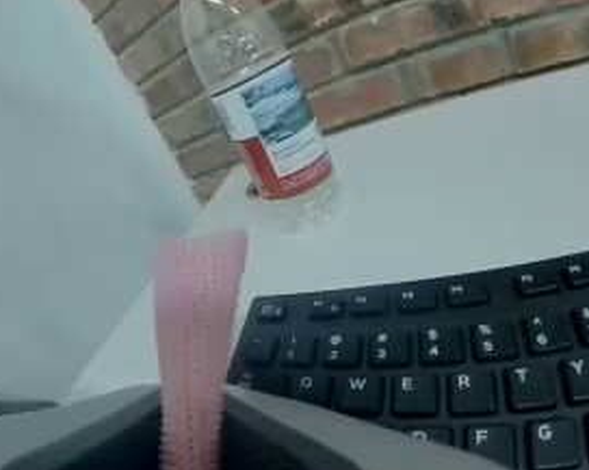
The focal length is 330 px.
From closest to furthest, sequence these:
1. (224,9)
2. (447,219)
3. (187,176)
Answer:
(224,9), (447,219), (187,176)

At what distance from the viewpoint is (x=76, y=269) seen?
1.123 ft

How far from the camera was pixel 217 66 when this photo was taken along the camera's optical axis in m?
0.201

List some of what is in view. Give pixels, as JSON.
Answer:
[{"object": "cloth", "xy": [198, 334]}]

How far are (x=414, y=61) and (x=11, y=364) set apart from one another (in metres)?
0.570

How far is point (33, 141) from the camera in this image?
0.987ft

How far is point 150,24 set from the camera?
0.373 m

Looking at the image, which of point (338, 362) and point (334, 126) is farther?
point (334, 126)

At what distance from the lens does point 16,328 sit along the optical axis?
0.872 ft

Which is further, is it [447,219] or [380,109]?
[380,109]

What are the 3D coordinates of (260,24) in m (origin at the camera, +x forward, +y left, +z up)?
(0.198, 0.016, 0.140)

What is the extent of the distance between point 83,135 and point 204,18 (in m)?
0.286

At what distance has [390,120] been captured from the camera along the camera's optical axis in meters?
0.392

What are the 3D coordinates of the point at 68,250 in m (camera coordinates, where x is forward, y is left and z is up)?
(0.334, 0.272, -0.020)

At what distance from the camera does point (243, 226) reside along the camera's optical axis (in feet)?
1.060

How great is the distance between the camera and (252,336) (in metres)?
0.161

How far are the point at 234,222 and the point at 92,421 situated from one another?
28.2 centimetres

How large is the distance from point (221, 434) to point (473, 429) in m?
0.079
